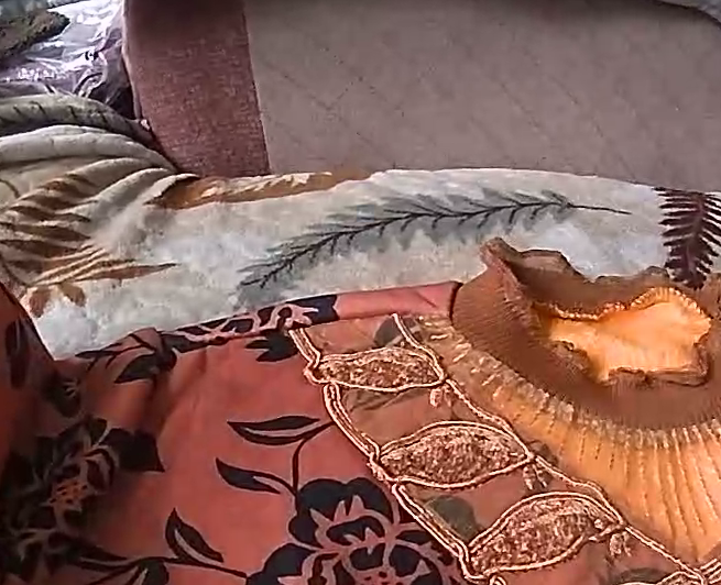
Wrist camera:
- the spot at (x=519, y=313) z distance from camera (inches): 11
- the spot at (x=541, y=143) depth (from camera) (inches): 19
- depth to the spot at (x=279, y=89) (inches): 18
